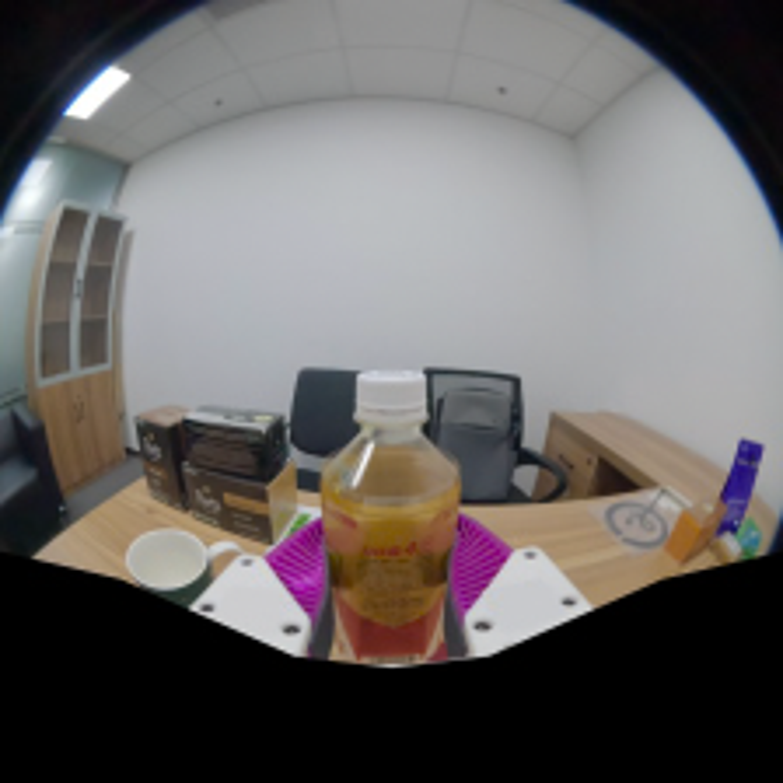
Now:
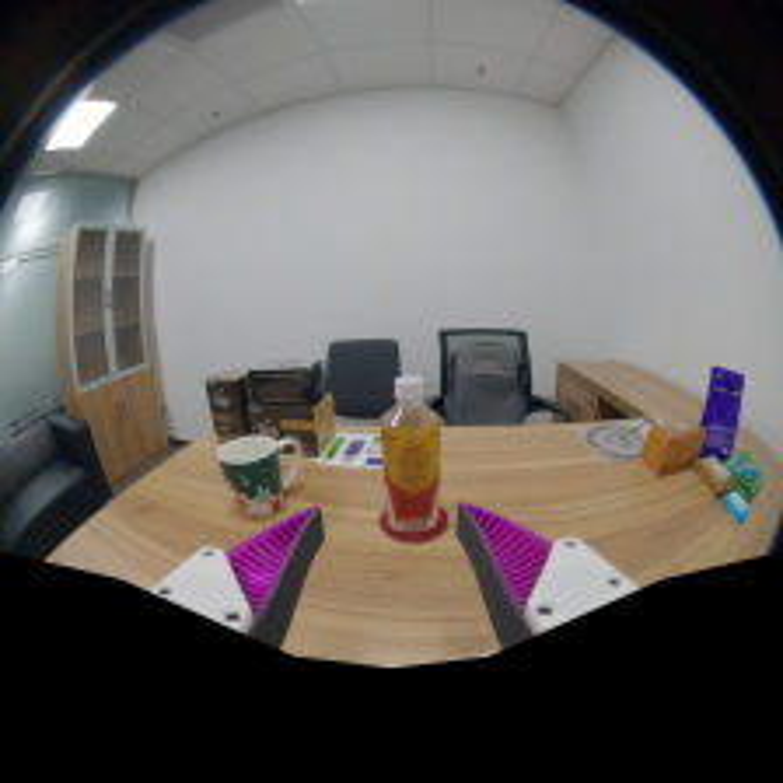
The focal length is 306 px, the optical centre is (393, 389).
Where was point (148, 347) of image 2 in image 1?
[112, 347]
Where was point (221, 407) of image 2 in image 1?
[151, 457]
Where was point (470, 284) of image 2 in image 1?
[461, 319]
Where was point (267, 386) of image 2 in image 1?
[206, 444]
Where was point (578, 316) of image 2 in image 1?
[572, 362]
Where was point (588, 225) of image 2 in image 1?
[592, 266]
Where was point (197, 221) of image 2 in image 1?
[178, 216]
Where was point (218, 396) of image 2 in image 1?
[148, 443]
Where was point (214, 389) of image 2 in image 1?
[144, 433]
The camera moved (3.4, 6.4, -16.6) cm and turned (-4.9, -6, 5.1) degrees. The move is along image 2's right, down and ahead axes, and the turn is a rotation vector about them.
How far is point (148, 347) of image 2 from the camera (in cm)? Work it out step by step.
Match in image 1: (112, 347)
Lens distortion: too large to triangulate
Depth by eye ≈ 175.1 cm
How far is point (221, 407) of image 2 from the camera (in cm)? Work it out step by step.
Match in image 1: (151, 457)
Lens distortion: too large to triangulate
Depth by eye ≈ 55.1 cm
